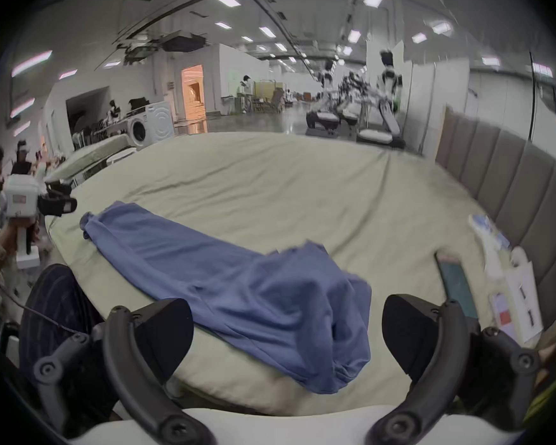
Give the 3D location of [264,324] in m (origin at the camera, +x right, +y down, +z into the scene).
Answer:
(-0.019, 0.130, 0.208)

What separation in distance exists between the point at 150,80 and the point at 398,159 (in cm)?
864.2

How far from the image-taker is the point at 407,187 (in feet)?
1.760

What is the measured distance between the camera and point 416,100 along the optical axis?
7.250 feet

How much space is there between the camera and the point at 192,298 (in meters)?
0.232

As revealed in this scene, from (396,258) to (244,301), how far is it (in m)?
0.278

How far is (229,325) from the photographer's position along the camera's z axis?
205mm

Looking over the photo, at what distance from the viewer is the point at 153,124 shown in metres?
2.132

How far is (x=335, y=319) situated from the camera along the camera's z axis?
0.190 metres

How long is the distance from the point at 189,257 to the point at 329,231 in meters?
0.274

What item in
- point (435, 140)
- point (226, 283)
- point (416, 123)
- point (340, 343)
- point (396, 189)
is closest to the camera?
point (340, 343)

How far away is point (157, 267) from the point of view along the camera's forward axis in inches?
10.89

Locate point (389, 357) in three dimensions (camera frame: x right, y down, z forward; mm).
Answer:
(139, 175, 160)

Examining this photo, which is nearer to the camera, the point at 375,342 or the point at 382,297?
the point at 375,342

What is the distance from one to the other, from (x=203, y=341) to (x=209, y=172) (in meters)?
0.555

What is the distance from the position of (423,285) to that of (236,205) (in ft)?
1.412

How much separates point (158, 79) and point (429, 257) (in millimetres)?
9022

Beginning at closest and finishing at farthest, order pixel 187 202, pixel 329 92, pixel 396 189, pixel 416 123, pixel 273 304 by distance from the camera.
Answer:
pixel 273 304 < pixel 187 202 < pixel 396 189 < pixel 416 123 < pixel 329 92

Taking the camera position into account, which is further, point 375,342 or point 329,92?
point 329,92

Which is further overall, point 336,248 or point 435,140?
point 435,140

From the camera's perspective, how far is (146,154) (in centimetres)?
96.5

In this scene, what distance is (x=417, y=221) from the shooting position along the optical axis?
1.244ft

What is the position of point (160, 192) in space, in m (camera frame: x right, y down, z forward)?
(-0.374, -0.093, 0.496)
